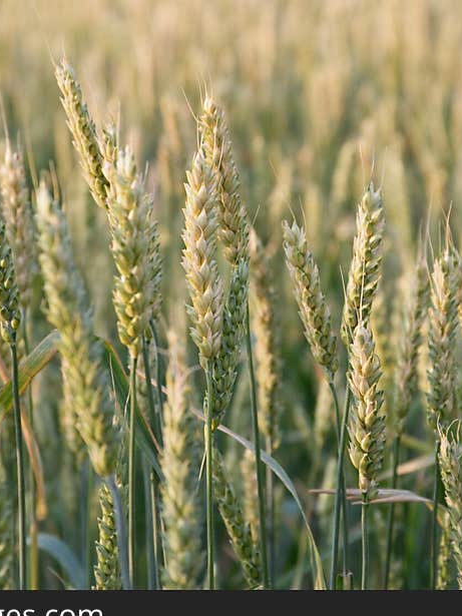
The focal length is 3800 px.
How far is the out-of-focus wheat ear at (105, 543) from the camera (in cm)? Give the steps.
Opposite edges: (102, 484), (109, 589)
True size ≈ 3.6 cm
Size in the image = √((109 − 102)² + (589 − 484)²) = 105 px
Distance from the camera = focal length × true size ÷ size in the image = 3800 × 3.6 ÷ 105 = 130.3 cm
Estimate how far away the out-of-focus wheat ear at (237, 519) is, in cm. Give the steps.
Opposite edges: (214, 464), (261, 588)
True size ≈ 4.6 cm
Size in the image = √((261 − 214)² + (588 − 464)²) = 133 px
Distance from the camera = focal length × true size ÷ size in the image = 3800 × 4.6 ÷ 133 = 131.4 cm
